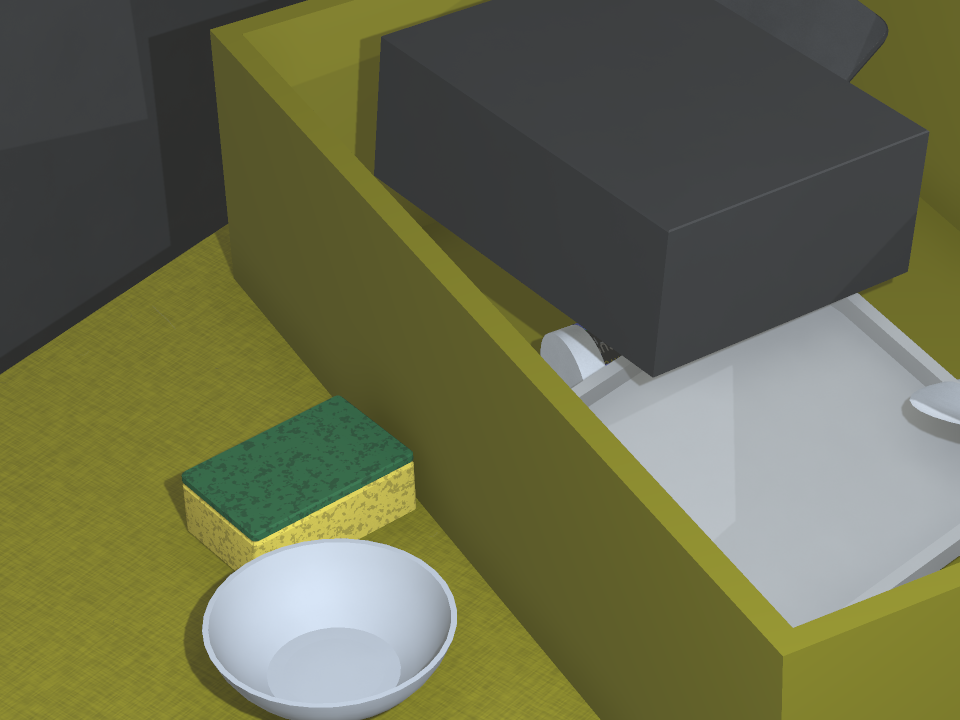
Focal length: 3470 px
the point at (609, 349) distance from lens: 6 feet
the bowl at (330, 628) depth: 6 feet
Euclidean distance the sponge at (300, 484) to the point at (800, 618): 1 foot
